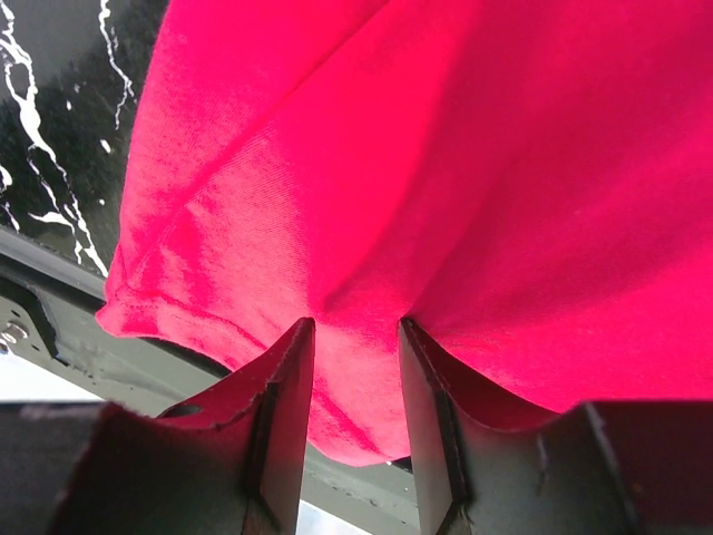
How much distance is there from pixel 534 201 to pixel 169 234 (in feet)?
0.375

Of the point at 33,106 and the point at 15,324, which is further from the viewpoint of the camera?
the point at 15,324

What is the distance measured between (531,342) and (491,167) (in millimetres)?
57

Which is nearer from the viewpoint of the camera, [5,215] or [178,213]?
[178,213]

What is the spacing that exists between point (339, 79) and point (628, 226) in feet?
0.251

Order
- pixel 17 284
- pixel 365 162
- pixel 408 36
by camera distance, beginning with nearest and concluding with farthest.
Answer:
pixel 408 36 → pixel 365 162 → pixel 17 284

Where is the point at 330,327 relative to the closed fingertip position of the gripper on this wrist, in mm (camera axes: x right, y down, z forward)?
(-9, 0, 5)

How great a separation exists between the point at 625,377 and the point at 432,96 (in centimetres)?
10.2

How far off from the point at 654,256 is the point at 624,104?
0.039 m

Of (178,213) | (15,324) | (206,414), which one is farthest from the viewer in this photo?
(15,324)

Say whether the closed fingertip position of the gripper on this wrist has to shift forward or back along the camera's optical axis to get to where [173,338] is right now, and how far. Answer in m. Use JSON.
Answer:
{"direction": "forward", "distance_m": 0.030}

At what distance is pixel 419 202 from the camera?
116 mm

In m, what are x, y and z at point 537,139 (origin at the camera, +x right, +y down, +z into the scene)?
(0.040, -0.030, 0.098)

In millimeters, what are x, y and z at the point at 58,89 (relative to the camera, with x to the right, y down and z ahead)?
(-95, -58, 136)

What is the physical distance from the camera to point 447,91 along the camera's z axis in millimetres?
96

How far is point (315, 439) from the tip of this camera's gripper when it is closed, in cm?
8.0

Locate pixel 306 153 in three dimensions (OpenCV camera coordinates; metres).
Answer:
(-0.014, -0.032, 0.116)

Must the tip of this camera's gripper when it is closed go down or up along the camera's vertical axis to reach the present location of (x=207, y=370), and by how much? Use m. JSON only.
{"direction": "down", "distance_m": 0.034}

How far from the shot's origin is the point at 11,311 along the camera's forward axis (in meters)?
0.252

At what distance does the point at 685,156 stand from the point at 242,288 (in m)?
0.132

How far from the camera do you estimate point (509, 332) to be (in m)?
0.131

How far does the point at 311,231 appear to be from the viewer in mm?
131

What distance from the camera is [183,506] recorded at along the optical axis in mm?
49

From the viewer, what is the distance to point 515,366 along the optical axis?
0.140 meters

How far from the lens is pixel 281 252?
140 mm

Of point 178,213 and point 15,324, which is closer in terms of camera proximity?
point 178,213

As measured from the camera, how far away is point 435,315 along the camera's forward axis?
0.138 metres
